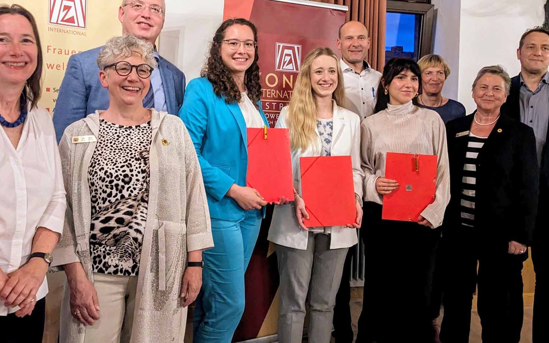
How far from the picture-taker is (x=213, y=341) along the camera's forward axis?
2007 mm

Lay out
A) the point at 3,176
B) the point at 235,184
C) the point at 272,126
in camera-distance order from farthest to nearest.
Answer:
the point at 272,126
the point at 235,184
the point at 3,176

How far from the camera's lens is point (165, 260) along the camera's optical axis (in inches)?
62.6

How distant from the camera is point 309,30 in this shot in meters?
3.07

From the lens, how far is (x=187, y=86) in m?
2.13

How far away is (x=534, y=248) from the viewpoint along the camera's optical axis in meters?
2.85

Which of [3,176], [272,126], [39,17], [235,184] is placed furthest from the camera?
[272,126]

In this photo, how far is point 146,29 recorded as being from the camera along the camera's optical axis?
2.25 meters

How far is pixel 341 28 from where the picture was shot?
3.11 meters

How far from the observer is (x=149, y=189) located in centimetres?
157

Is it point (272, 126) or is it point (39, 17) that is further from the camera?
point (272, 126)

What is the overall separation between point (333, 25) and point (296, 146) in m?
1.25

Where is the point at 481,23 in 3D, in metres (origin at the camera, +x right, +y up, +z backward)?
(1.77, 1.27, -4.08)

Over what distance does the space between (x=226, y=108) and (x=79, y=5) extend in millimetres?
1126

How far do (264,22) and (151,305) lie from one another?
196 centimetres

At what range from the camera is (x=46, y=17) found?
2392 mm

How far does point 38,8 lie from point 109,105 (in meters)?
0.90

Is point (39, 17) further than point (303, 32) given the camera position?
No

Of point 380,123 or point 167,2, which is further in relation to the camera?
point 167,2

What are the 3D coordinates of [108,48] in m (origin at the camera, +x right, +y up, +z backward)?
(-0.58, 0.43, -1.60)

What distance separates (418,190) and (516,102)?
1123 millimetres

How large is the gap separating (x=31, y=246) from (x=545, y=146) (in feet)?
9.11

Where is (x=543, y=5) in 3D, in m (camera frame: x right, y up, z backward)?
(2.34, 1.45, -4.18)
